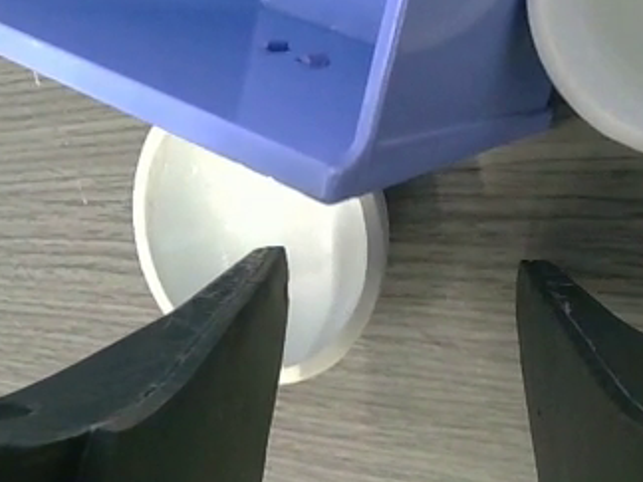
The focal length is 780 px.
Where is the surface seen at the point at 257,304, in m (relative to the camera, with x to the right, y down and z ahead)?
(-0.010, 0.010, 0.127)

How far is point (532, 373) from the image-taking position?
0.133 metres

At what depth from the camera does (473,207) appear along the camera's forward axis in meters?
0.157

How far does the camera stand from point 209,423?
0.100 m

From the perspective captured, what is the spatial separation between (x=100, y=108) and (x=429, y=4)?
0.150 meters

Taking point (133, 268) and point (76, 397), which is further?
point (133, 268)

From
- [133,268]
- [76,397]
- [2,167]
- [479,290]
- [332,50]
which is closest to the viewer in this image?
[76,397]

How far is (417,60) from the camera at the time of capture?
88 mm

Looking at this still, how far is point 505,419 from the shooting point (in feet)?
0.535

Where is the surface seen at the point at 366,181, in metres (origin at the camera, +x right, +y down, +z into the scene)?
(0.005, -0.007, 0.089)

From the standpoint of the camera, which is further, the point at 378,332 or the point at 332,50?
the point at 378,332

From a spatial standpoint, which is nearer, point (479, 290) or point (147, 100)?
point (147, 100)

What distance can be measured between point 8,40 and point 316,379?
11.1 centimetres

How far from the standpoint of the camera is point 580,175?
0.466 ft

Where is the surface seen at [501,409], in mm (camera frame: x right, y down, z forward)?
(38, 36, 163)

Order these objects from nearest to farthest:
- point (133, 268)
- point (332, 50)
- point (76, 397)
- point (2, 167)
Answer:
1. point (76, 397)
2. point (332, 50)
3. point (133, 268)
4. point (2, 167)

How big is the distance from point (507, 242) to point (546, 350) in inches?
1.54

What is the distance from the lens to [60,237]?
0.780 ft

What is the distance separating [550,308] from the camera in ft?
0.378

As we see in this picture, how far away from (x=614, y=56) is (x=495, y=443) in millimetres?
89

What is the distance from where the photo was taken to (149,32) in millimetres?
120
